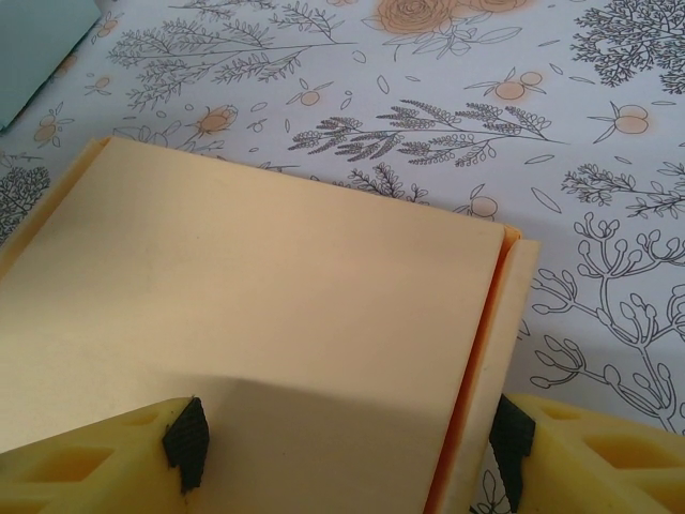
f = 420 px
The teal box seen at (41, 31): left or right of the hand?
Left, no doubt.
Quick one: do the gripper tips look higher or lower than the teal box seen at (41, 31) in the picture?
In the picture, the gripper tips appear lower than the teal box seen at (41, 31).
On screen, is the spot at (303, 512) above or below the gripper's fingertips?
The spot at (303, 512) appears below the gripper's fingertips in the camera image.
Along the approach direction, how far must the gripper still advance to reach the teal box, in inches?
Roughly 8.0 in ahead of the tips.
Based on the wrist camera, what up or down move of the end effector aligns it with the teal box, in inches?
Target offset 3.5 in up.
